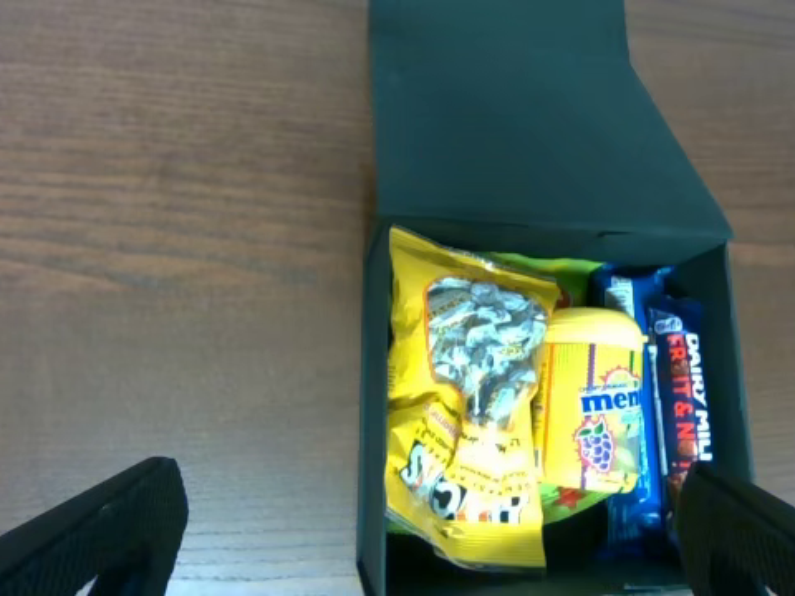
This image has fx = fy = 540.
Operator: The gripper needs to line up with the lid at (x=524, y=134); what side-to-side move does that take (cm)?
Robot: right: 5.8
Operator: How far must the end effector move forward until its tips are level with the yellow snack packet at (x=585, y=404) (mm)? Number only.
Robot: 150
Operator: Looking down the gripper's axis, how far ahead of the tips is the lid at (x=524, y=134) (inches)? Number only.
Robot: 10.2
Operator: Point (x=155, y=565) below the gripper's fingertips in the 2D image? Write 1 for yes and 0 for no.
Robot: 1
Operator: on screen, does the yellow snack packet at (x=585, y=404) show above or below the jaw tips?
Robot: above
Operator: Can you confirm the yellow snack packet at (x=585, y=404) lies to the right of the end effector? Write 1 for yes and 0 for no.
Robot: 1
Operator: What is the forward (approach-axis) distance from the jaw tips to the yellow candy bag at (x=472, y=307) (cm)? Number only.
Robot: 16.7
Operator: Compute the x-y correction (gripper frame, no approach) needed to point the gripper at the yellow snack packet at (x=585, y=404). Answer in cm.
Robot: right: 8.0 and down: 9.5
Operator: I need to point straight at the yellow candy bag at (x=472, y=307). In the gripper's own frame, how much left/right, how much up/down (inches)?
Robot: right: 0.9 and down: 1.9
